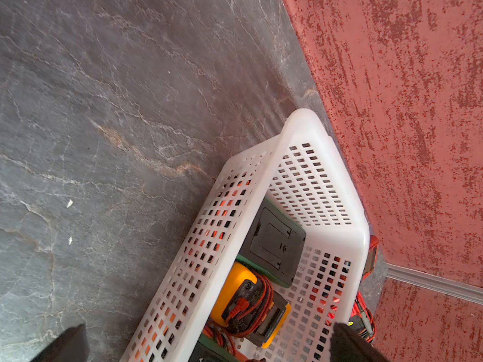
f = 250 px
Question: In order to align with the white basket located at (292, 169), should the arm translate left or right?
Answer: The answer is right.

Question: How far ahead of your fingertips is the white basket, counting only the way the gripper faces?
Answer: Estimated 0.213 m.

